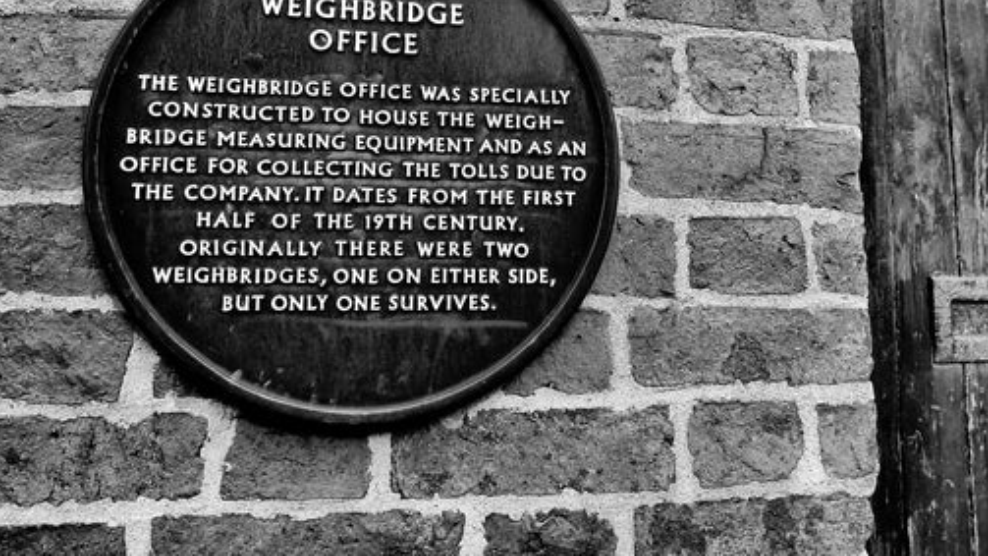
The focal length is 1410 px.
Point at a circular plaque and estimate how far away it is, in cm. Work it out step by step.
Pixel: (352, 166)
Edge pixels: (85, 154), (615, 177)
Apparent span = sqrt((615 - 85)^2 + (177 - 154)^2) = 530 px
True span ≈ 40.2 cm
Distance = focal length * true span / apparent span = 1410 * 40.2 / 530 = 106.9 cm
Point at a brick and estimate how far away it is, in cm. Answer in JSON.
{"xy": [38, 458], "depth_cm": 98.9}
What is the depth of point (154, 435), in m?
1.006
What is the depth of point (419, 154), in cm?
107.6
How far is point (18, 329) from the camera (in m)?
1.001
